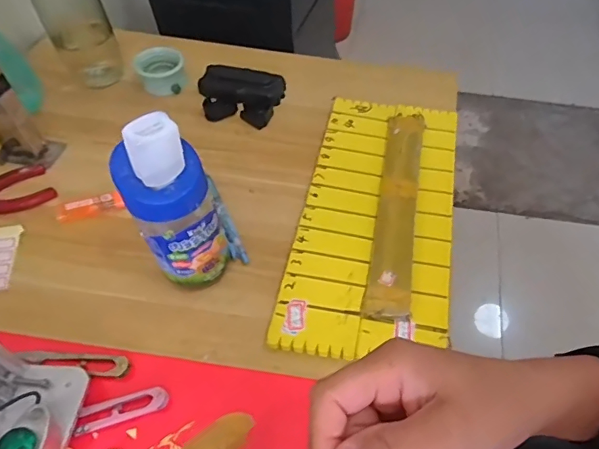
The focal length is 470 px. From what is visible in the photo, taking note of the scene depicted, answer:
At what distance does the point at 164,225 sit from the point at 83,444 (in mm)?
183

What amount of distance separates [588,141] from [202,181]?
5.066 ft

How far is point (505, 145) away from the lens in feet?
5.043

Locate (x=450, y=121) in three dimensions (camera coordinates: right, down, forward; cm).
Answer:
(19.9, -13.3, 58.3)

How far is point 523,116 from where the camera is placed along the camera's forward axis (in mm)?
1591

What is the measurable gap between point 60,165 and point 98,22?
19.5 cm

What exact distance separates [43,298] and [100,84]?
317mm

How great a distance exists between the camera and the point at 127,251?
514 millimetres

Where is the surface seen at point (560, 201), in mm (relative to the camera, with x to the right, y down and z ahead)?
(830, -73, 1365)

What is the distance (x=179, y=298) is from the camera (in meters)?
0.473

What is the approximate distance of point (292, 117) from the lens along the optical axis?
62.6 centimetres

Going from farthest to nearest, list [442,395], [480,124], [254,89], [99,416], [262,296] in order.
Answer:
[480,124], [254,89], [262,296], [99,416], [442,395]

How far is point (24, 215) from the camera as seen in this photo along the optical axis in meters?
0.541

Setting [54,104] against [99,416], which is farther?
[54,104]

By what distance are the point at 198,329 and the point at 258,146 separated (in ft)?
0.811

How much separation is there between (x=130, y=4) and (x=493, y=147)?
3.853 ft

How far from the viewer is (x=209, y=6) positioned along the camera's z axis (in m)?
0.793

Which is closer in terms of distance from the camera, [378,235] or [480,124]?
[378,235]

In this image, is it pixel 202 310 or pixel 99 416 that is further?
pixel 202 310

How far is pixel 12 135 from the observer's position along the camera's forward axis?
1.887 ft

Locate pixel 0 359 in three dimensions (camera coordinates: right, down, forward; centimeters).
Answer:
(-21.7, 10.2, 38.5)

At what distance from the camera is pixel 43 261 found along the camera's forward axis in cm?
51.0

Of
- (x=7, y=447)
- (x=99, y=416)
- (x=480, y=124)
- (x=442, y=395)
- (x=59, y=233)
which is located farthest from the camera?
(x=480, y=124)
